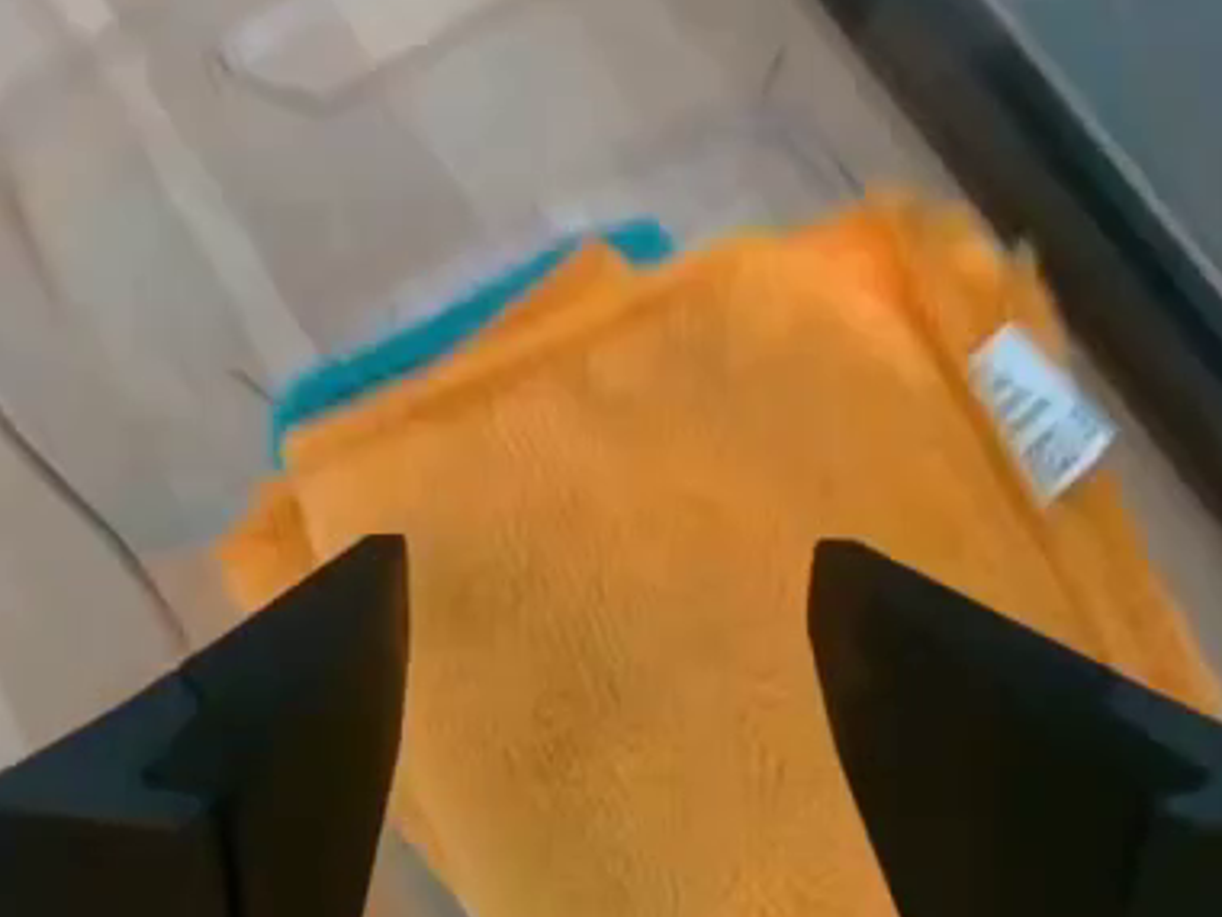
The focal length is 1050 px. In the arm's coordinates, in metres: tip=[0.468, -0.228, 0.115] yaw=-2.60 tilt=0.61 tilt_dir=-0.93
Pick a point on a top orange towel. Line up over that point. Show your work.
Top orange towel: pixel (725, 513)
Where the gripper would land: (632, 613)
Gap right in the picture ~ 0.012 m
Gap up in the picture ~ 0.013 m
Picture right, in the arm's axes = (cos(yaw), sin(yaw)) = (cos(-2.60), sin(-2.60)) = (-0.857, -0.516)
Picture up, in the arm's axes = (-sin(yaw), cos(yaw)) = (0.516, -0.857)
Move = gap right * picture right + gap up * picture up = 0.012 * (-0.857, -0.516) + 0.013 * (0.516, -0.857) = (-0.004, -0.017) m
Goal = tip + move = (0.468, -0.228) + (-0.004, -0.017) = (0.464, -0.245) m
Length of the move = sqrt((-0.004)**2 + (-0.017)**2) = 0.017 m
Lined up before the move (within 0.02 m)? 0.017 < 0.02, so yes
